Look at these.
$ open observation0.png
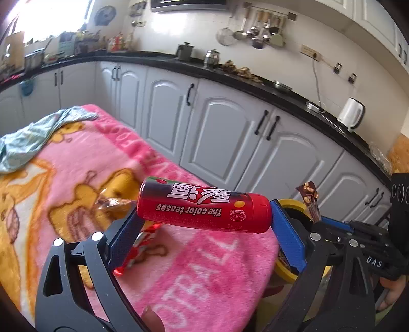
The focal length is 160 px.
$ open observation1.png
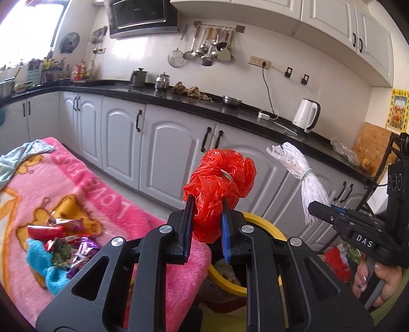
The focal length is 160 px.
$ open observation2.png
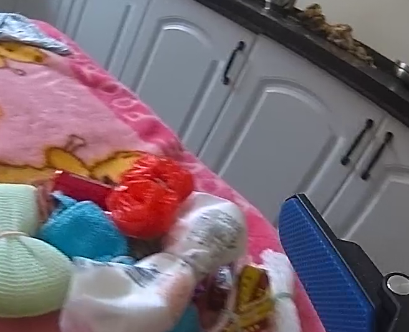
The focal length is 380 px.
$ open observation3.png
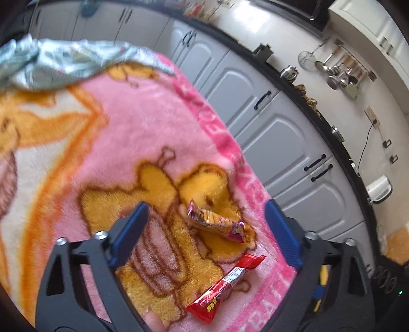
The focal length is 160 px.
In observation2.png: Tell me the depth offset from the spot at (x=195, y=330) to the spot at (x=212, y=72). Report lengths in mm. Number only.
788
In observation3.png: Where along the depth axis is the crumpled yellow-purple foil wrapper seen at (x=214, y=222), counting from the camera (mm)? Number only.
166
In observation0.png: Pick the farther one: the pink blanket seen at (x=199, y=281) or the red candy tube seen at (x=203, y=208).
pink blanket
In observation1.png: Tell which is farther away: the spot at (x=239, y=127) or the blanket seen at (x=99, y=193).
spot at (x=239, y=127)
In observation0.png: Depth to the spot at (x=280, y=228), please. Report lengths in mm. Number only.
89
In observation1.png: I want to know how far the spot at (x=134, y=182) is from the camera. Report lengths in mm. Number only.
1006
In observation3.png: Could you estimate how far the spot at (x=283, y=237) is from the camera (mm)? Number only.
79
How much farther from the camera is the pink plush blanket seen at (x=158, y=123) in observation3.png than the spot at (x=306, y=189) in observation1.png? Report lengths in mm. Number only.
59
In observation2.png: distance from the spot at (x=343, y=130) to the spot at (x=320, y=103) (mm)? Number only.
87
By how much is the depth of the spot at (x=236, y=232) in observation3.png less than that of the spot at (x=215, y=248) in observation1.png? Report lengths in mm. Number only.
318
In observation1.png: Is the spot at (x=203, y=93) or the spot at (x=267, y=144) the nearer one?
spot at (x=267, y=144)
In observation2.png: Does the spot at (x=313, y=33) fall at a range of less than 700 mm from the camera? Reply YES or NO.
NO.
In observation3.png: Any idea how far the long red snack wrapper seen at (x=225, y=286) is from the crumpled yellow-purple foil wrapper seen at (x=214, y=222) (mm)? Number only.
74
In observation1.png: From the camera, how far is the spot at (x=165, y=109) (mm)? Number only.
736
